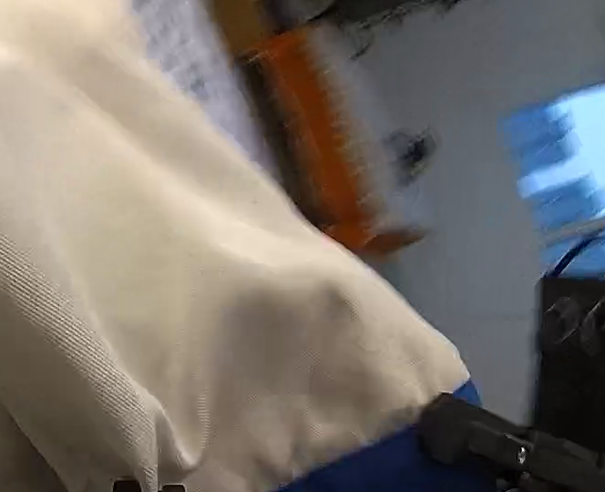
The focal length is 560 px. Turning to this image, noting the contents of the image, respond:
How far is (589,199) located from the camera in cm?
331.8

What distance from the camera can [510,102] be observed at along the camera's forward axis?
131.33 inches

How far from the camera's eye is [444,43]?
3.308 m

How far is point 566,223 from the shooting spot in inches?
133.08

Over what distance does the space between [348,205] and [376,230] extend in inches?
4.76

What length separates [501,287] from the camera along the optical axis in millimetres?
3500

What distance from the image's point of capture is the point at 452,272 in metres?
3.552

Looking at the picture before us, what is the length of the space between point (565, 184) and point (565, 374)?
3.536m

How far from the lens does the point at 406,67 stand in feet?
11.098

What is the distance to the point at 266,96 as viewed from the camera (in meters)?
1.890

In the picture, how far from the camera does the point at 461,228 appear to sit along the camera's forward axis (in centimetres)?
350.3

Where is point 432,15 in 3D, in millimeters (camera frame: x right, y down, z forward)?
(876, -1439, 3277)

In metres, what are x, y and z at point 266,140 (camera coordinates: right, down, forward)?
(-0.110, -0.359, 1.910)

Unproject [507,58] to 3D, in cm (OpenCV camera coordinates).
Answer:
(133.9, -119.8, 326.9)

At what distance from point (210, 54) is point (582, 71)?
3.465 metres
